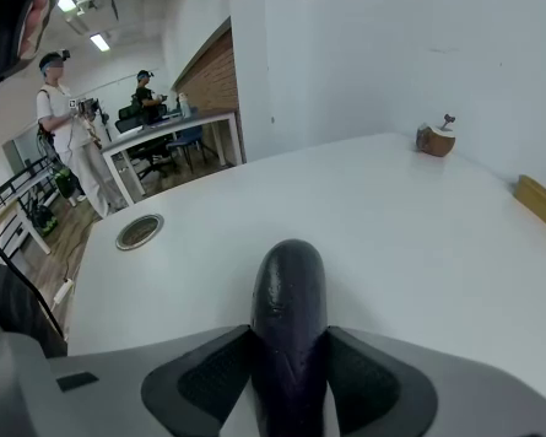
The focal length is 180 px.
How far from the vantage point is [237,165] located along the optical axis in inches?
87.43

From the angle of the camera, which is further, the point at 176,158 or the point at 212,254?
the point at 176,158

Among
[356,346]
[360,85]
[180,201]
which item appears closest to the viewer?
[356,346]

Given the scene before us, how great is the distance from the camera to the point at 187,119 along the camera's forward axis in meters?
1.590

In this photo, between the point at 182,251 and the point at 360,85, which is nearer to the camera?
the point at 182,251

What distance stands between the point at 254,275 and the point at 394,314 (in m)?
0.114

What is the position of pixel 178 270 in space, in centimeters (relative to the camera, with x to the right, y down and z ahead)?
(-9.0, 4.8, 16.1)

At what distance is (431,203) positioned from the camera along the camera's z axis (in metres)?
0.211

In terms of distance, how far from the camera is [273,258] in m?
0.115

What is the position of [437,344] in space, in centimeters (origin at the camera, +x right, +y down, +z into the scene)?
(11.3, 8.5, 8.1)

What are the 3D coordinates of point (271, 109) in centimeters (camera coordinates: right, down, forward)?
(-1.2, -52.3, 83.1)

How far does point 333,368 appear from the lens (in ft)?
0.258

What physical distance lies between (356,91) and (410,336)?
0.807 m

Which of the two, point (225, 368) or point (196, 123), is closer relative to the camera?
point (225, 368)

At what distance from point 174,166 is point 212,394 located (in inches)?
144.71

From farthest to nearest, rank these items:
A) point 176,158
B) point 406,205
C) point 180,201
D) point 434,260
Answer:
point 176,158 > point 180,201 > point 406,205 > point 434,260

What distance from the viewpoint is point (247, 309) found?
125 millimetres

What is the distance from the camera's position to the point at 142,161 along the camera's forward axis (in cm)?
306.9

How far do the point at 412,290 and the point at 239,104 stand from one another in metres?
1.325

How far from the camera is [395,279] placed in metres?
0.129

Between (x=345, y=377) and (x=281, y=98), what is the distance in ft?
3.260

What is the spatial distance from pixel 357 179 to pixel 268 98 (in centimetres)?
77.3

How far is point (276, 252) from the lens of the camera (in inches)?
4.60
